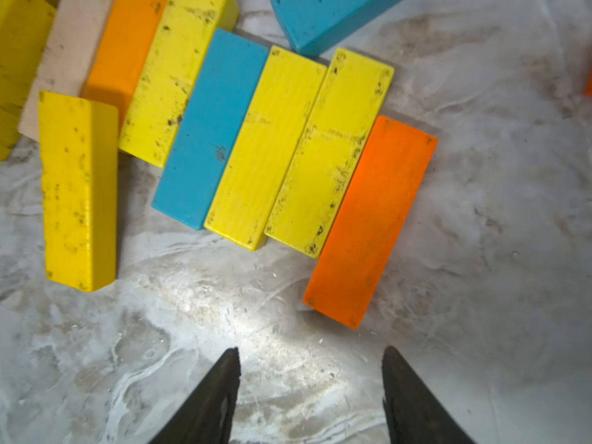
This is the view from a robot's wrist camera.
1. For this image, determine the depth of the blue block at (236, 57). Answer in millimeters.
122
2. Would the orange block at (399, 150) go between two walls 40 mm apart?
Yes.
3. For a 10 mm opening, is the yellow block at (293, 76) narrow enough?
No.
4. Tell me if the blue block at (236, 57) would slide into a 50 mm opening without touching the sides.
Yes.
